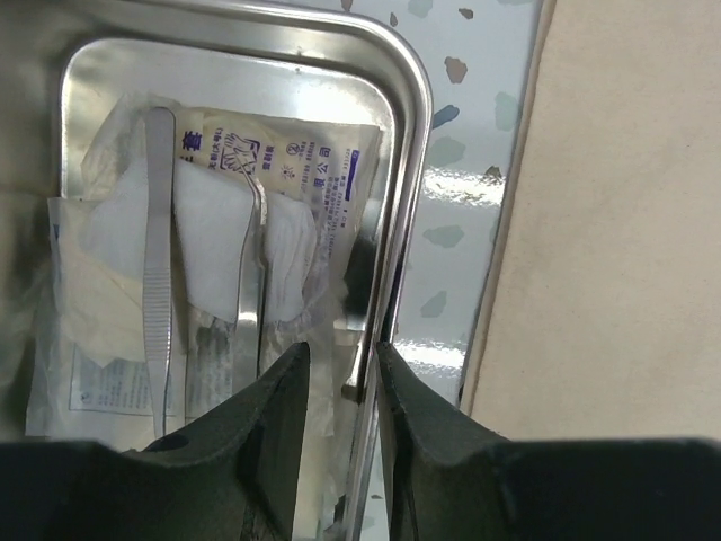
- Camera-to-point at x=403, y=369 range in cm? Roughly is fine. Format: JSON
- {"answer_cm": 11}
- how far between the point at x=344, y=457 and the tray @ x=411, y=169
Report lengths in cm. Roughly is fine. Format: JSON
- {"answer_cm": 12}
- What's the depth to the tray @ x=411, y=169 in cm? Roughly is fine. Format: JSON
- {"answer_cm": 15}
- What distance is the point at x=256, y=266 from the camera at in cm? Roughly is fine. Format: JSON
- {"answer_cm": 16}
